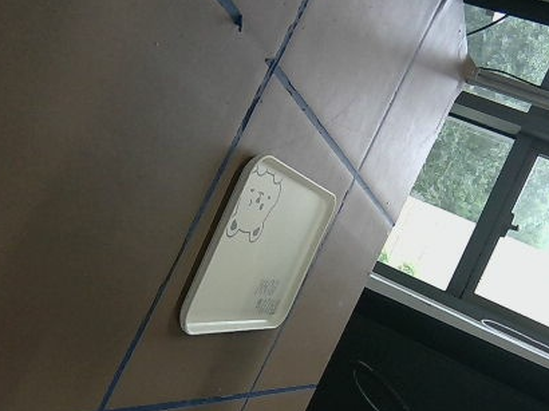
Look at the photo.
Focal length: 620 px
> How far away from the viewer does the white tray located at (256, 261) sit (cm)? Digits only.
80.3
